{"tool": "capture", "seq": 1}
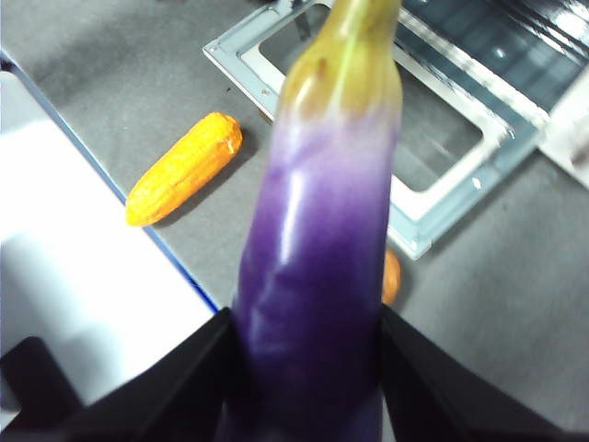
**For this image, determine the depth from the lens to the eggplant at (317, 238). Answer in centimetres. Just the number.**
9.6

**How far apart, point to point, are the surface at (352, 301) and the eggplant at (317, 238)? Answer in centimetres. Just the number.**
1.8

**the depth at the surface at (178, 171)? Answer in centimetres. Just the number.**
37.5

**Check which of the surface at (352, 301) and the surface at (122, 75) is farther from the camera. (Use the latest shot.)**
surface at (122, 75)

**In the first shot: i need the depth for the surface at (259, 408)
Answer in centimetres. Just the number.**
10.0

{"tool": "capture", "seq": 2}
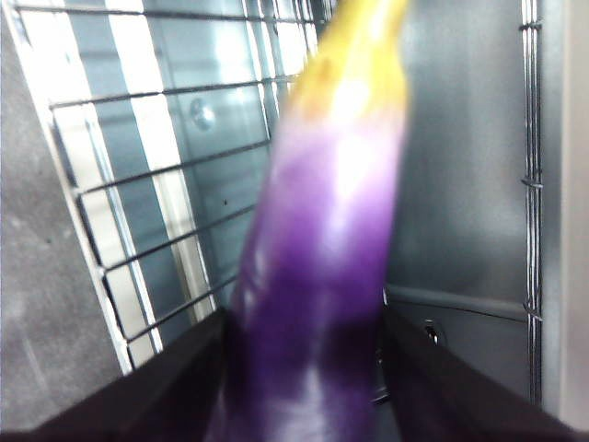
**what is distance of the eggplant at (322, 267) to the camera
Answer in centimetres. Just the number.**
9.6

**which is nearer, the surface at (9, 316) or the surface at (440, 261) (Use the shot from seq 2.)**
surface at (9, 316)

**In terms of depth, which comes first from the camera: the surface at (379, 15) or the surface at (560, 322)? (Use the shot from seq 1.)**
surface at (379, 15)

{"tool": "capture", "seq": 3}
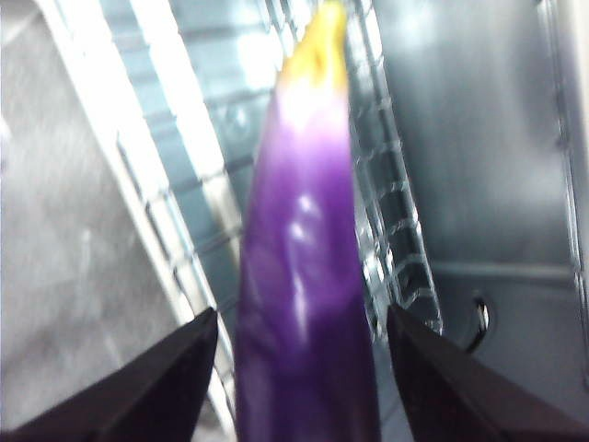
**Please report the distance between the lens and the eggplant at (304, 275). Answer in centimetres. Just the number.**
9.8

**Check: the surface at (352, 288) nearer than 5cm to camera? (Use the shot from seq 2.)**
no

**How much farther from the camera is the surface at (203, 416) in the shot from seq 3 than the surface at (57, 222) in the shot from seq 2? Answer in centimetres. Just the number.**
5.1

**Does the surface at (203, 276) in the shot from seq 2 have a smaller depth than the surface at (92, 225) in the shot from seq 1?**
yes

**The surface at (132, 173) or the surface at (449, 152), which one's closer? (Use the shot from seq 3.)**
surface at (132, 173)

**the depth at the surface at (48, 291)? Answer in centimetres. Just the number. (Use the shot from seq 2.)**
17.9

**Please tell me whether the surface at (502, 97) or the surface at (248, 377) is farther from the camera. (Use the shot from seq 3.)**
surface at (502, 97)

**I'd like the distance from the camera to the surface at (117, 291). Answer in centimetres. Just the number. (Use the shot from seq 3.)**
19.9

